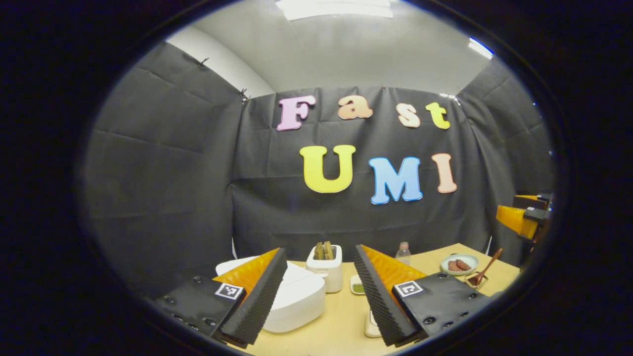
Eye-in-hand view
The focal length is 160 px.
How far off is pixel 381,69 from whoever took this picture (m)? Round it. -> 1.86 meters
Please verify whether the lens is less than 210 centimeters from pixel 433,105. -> Yes
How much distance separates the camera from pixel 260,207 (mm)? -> 987 millimeters
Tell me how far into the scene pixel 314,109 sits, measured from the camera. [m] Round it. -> 1.08 meters
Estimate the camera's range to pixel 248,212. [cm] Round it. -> 99 centimeters
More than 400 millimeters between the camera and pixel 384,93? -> Yes
